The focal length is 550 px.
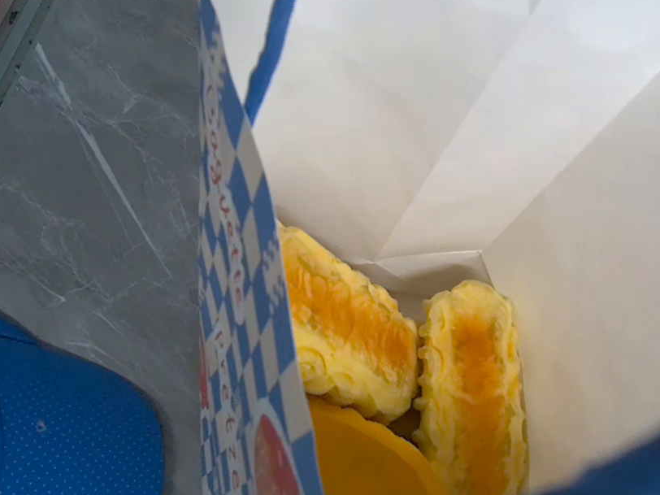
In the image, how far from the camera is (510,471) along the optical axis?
11.23 inches

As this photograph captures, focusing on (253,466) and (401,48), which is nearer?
(253,466)

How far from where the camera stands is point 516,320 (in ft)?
1.038

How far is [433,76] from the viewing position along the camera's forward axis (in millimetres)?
209

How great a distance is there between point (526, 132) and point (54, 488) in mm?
296

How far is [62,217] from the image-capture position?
0.402 meters

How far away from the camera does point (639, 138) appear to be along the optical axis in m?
0.213

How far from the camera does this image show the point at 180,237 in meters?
0.409

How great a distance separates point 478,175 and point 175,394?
229 mm

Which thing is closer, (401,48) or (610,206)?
(401,48)

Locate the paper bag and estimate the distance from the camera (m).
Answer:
[577,133], 0.235 m

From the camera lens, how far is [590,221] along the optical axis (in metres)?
0.254

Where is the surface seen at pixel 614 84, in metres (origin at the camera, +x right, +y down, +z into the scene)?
(0.106, -0.055, 0.207)

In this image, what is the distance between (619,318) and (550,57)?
0.112 metres

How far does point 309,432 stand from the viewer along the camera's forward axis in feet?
0.303

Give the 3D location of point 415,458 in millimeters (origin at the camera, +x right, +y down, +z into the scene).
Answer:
(46, 107, 278)

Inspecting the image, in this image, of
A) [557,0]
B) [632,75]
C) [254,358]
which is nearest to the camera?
[254,358]

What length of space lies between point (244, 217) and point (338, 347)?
0.609 feet
